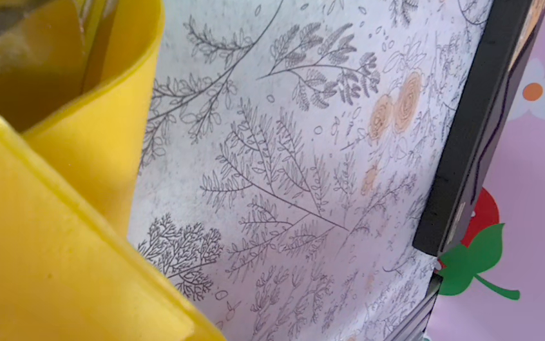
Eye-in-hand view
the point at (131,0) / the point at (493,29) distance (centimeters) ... 36.9
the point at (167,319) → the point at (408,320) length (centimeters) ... 51.2
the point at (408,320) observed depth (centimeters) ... 54.0
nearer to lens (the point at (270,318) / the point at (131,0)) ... point at (131,0)
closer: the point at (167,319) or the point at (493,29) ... point at (167,319)
